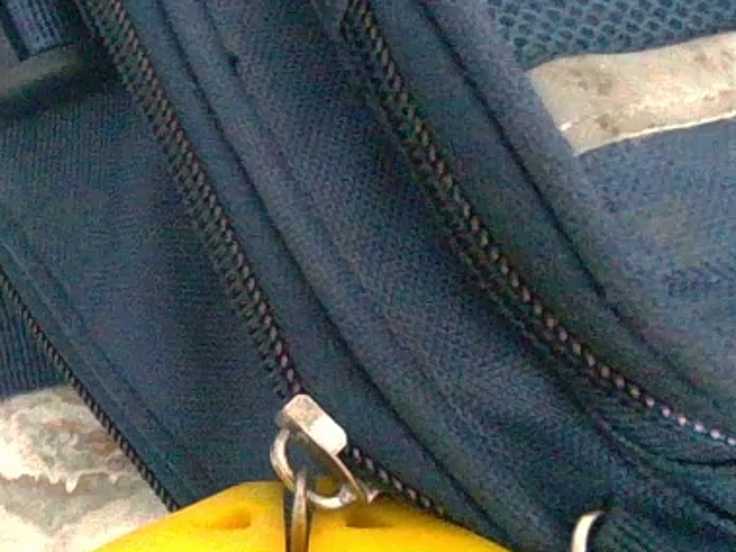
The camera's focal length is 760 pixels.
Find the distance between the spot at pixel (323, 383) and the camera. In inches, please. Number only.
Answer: 3.4
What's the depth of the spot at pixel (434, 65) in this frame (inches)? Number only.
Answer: 3.1
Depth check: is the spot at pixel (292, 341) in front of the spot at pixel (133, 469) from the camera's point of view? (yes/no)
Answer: yes
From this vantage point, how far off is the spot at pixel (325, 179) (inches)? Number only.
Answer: 3.4
